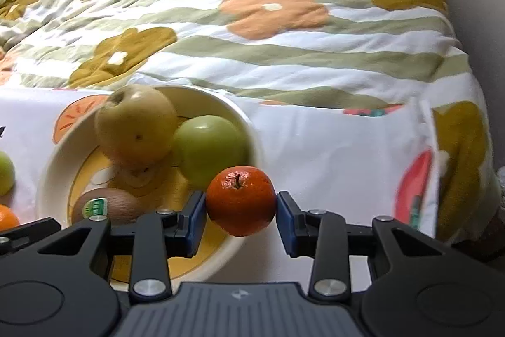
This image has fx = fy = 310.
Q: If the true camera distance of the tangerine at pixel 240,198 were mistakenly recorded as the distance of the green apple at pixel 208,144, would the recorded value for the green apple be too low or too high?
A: Too low.
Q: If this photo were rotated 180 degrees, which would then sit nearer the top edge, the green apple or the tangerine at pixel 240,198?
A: The tangerine.
